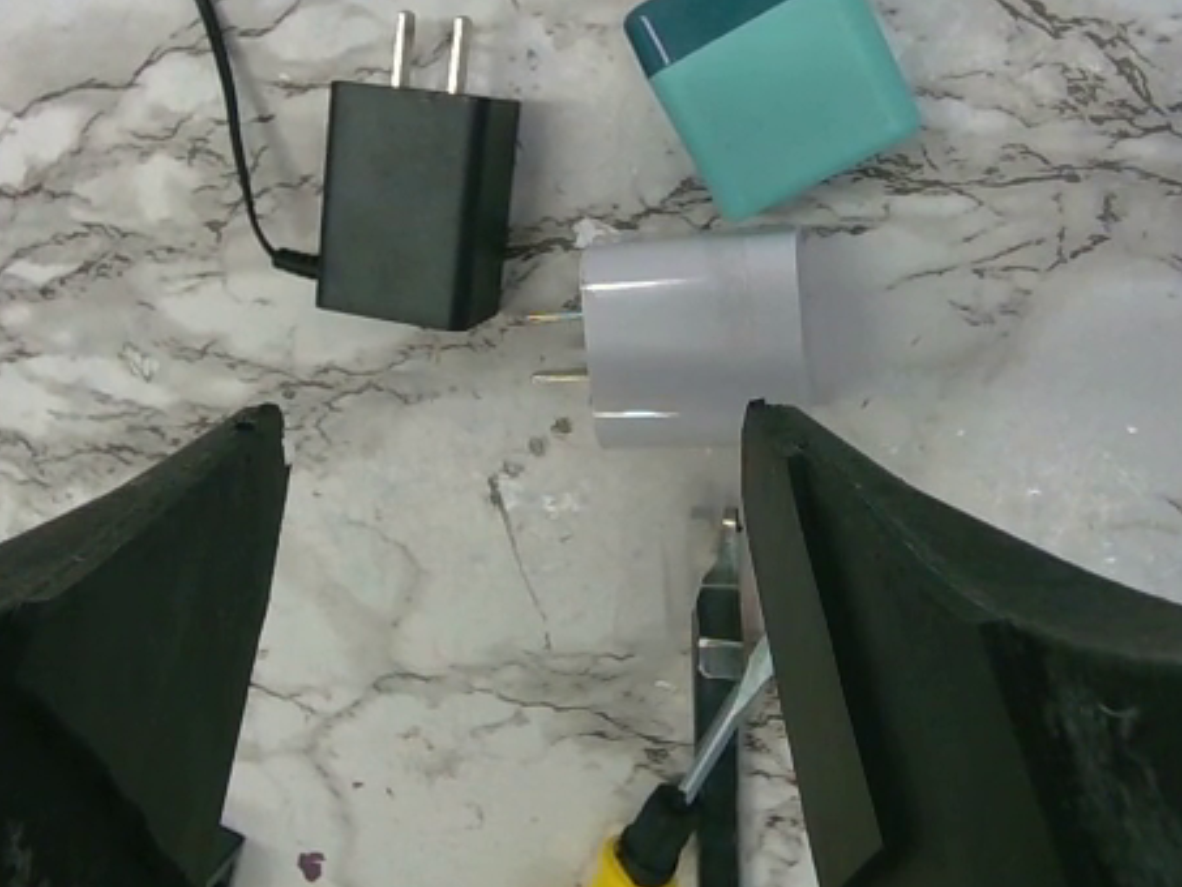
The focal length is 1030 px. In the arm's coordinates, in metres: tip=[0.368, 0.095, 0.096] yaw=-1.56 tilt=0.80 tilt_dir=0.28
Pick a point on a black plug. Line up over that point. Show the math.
Black plug: pixel (421, 160)
Spot straight below the gripper: (602, 367)
Offset right in the picture ≈ -0.037 m
Offset up in the picture ≈ 0.040 m
Picture right, in the arm's axes = (cos(yaw), sin(yaw)) = (cos(-1.56), sin(-1.56)) = (0.011, -1.000)
Picture up, in the arm's axes = (-sin(yaw), cos(yaw)) = (1.000, 0.011)
Move = offset right * picture right + offset up * picture up = -0.037 * (0.011, -1.000) + 0.040 * (1.000, 0.011) = (0.040, 0.037) m
Goal = tip + move = (0.368, 0.095) + (0.040, 0.037) = (0.408, 0.132) m
Distance to move = sqrt(0.040^2 + 0.037^2) = 0.054 m
Already lined up (within 0.02 m)? 0.054 >= 0.02, so no
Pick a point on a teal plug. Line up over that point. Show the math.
Teal plug: pixel (768, 61)
Spot straight below the gripper: (602, 367)
Offset right in the picture ≈ 0.032 m
Offset up in the picture ≈ 0.057 m
Picture right, in the arm's axes = (cos(yaw), sin(yaw)) = (cos(-1.56), sin(-1.56)) = (0.011, -1.000)
Picture up, in the arm's axes = (-sin(yaw), cos(yaw)) = (1.000, 0.011)
Move = offset right * picture right + offset up * picture up = 0.032 * (0.011, -1.000) + 0.057 * (1.000, 0.011) = (0.057, -0.031) m
Goal = tip + move = (0.368, 0.095) + (0.057, -0.031) = (0.425, 0.064) m
Distance to move = sqrt(0.057^2 + (-0.031)^2) = 0.065 m
Already lined up (within 0.02 m)? 0.065 >= 0.02, so no
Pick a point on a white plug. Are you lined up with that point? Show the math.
White plug: pixel (692, 316)
Spot straight below the gripper: (602, 367)
Offset right in the picture ≈ 0.018 m
Offset up in the picture ≈ 0.011 m
Picture right, in the arm's axes = (cos(yaw), sin(yaw)) = (cos(-1.56), sin(-1.56)) = (0.011, -1.000)
Picture up, in the arm's axes = (-sin(yaw), cos(yaw)) = (1.000, 0.011)
Move = offset right * picture right + offset up * picture up = 0.018 * (0.011, -1.000) + 0.011 * (1.000, 0.011) = (0.011, -0.018) m
Goal = tip + move = (0.368, 0.095) + (0.011, -0.018) = (0.379, 0.077) m
Distance to move = sqrt(0.011^2 + (-0.018)^2) = 0.021 m
Lined up (within 0.02 m)? 0.021 >= 0.02, so no
